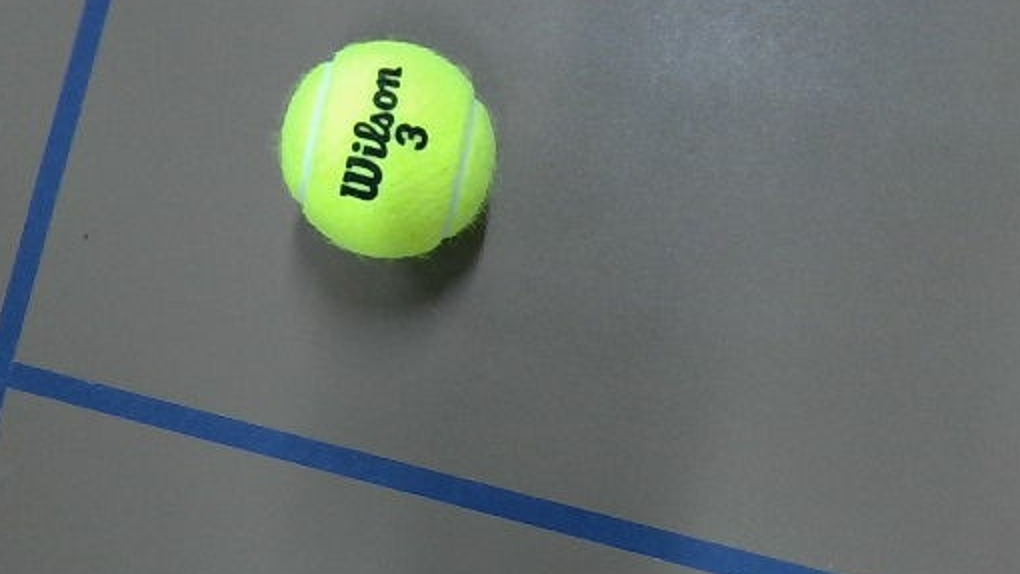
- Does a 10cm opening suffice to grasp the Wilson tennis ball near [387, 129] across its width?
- Yes.
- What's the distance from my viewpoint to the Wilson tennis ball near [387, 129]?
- 27.2cm.
